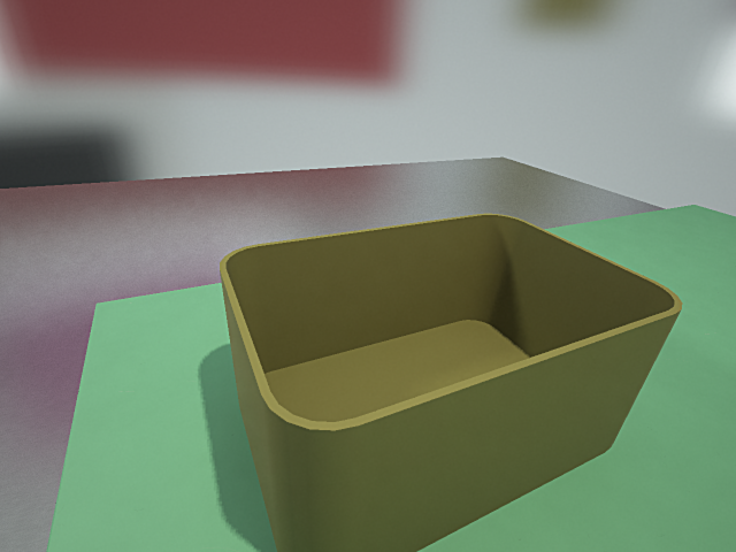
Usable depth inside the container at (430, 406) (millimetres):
183 mm
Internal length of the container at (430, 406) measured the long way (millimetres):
397 mm
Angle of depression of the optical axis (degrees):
29°
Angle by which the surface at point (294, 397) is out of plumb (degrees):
90°
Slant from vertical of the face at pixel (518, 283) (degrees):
0°
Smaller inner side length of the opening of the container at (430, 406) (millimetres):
262 mm
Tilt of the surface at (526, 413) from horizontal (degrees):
90°
